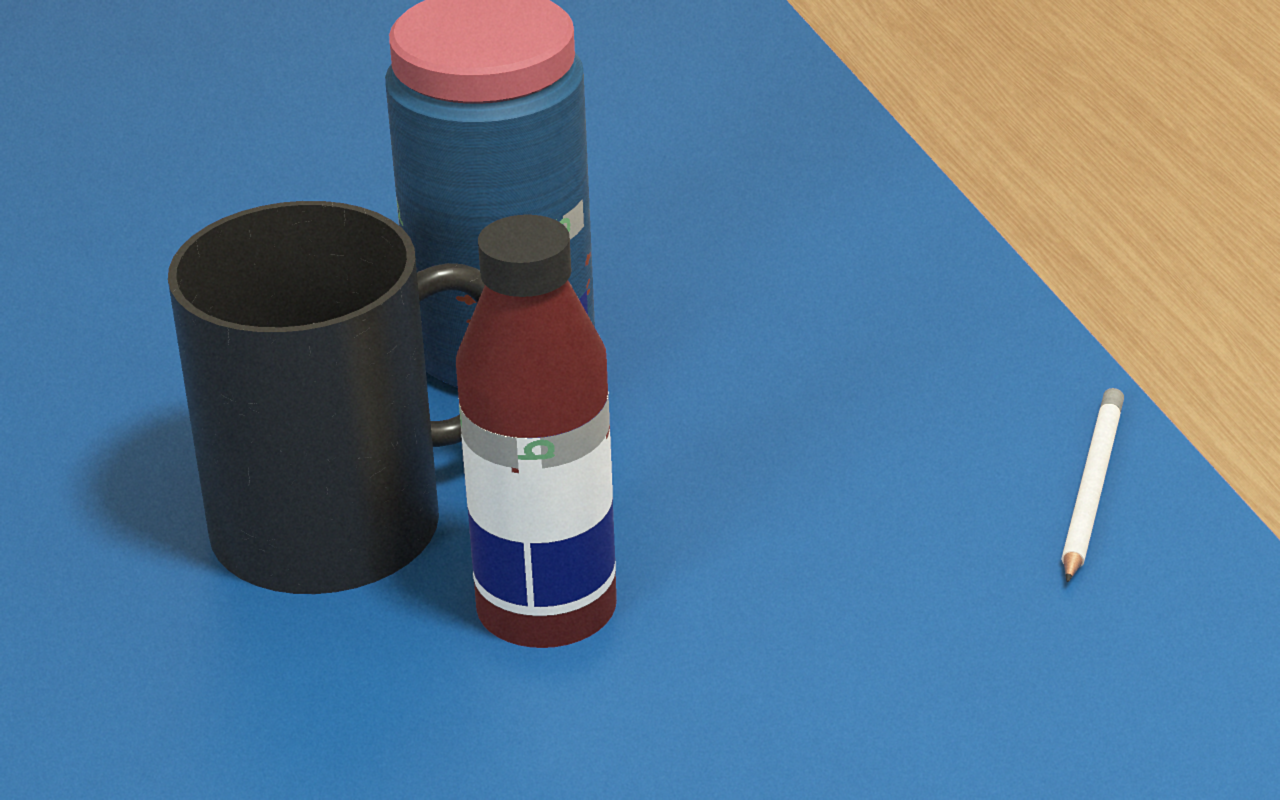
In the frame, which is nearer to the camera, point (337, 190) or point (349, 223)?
point (349, 223)

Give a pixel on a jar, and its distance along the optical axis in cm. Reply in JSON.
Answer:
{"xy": [485, 142], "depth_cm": 94.2}

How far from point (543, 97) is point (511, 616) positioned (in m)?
0.200

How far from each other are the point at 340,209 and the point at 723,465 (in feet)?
0.589

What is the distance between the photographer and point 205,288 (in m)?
0.913

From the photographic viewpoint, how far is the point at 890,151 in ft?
3.833

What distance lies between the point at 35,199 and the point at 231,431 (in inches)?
12.63

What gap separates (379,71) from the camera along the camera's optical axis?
4.090ft

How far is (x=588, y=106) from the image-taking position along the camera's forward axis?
1212 mm

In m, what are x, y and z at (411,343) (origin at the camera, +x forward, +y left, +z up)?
(0.888, 0.081, 0.020)

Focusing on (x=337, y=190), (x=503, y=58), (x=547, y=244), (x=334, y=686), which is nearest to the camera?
(x=547, y=244)

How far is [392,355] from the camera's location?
87.7cm

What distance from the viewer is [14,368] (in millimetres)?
1041

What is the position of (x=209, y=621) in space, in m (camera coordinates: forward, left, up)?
(0.905, 0.155, -0.080)

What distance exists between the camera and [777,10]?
1.290m

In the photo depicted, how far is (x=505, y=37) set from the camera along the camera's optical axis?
3.113ft

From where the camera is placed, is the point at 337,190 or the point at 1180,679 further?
the point at 337,190

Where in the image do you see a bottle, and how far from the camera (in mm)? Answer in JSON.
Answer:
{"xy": [536, 443], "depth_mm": 836}

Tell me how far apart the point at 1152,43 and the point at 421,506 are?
1950mm
